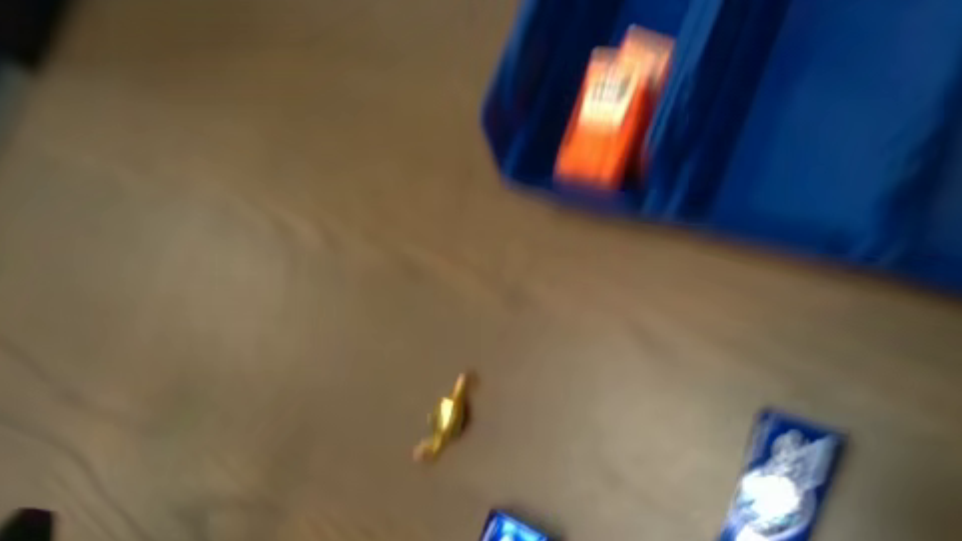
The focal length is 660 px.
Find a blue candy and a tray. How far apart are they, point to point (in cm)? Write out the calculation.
Blue candy: at (773, 504), depth ≈ 28.4 cm
Tray: at (921, 136), depth ≈ 31.0 cm
Difference across the image ≈ 18.7 cm
Depth difference = 31.0 − 28.4 = 2.6 cm
Straight-line distance = √(difference across the image² + depth difference²) = √(18.7² + 2.6²) = 18.9 cm
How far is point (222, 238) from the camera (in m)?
0.518
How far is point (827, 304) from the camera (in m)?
0.318
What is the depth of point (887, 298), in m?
0.307
